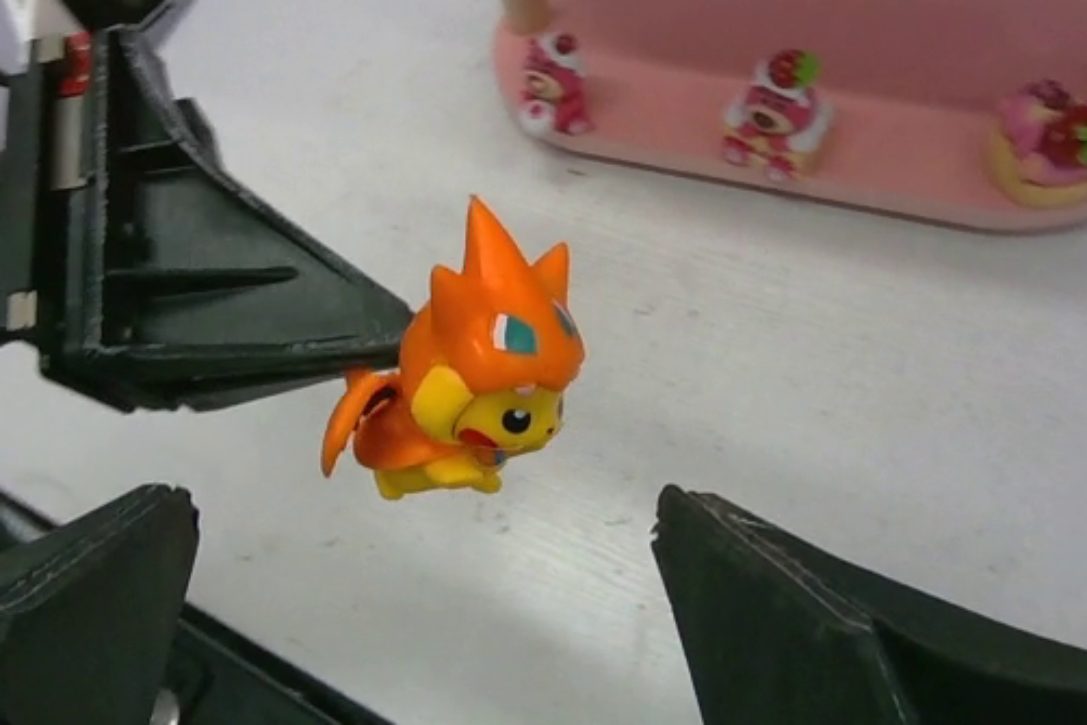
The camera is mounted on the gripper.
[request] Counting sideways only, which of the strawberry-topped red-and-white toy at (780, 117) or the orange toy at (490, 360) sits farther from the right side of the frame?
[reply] the orange toy
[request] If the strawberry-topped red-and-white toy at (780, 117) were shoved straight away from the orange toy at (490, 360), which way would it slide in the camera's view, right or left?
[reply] right
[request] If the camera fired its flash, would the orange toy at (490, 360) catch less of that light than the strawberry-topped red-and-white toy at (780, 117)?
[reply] no
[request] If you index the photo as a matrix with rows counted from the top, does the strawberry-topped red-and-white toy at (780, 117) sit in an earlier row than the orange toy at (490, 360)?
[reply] yes
